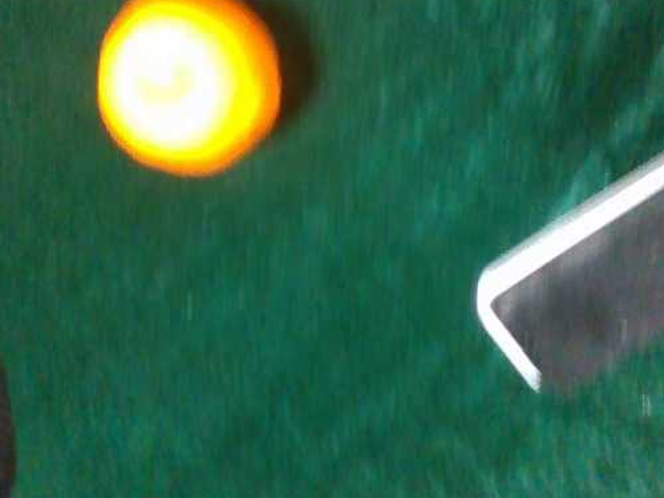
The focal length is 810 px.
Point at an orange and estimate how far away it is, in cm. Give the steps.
Position in the image: (189, 64)
Edges: (98, 79), (279, 79)
Apparent size = 279 - 98 = 181 px
True size: about 7.4 cm
Depth = focal length * true size / apparent size = 810 * 7.4 / 181 = 33.1 cm
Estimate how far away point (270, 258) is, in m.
0.389
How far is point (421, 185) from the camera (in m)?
0.376
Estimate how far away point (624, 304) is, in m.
0.360
